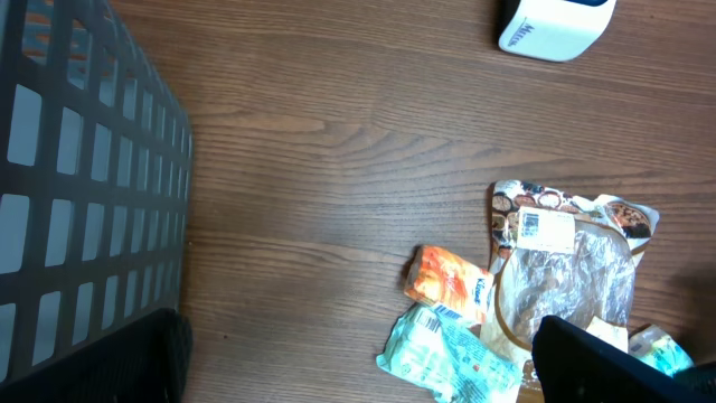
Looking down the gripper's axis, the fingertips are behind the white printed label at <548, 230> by 22.5 centimeters.
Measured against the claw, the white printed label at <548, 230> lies right.
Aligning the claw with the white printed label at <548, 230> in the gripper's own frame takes 17.9 centimeters to the right and 10.2 centimeters down.
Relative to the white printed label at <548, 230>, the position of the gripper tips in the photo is lower.
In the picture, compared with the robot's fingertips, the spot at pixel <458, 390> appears lower.
